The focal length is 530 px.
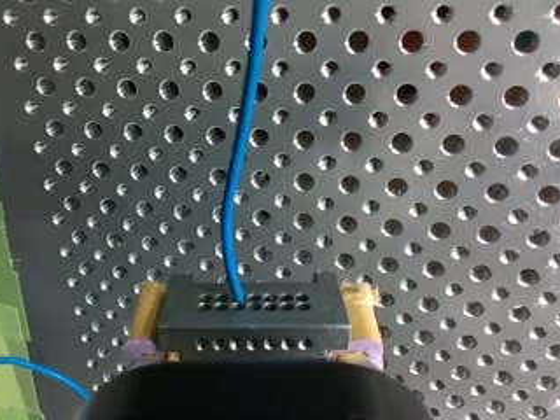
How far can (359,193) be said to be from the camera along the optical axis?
9.37 inches

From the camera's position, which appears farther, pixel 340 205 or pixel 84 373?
pixel 84 373

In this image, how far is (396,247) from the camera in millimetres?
247

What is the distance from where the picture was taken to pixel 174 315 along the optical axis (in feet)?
0.390

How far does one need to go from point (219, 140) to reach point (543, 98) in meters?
0.132

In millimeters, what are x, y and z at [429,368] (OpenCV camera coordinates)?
(77, 81, 274)

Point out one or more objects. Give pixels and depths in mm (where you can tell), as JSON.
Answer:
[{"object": "cable", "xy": [235, 175]}, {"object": "black connector", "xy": [252, 319], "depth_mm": 117}]

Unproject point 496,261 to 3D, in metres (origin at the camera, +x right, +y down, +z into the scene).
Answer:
(0.096, 0.023, 0.241)

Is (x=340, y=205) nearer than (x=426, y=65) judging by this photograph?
No

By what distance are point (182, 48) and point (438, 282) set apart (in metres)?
0.156

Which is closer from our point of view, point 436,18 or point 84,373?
point 436,18

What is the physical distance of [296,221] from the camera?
0.826 feet

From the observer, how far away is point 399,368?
0.913 ft

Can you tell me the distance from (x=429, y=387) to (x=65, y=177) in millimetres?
217

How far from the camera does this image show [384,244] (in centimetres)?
24.7

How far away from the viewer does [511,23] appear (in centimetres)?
19.8

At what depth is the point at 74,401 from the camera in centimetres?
33.9

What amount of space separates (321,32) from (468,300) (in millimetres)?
140
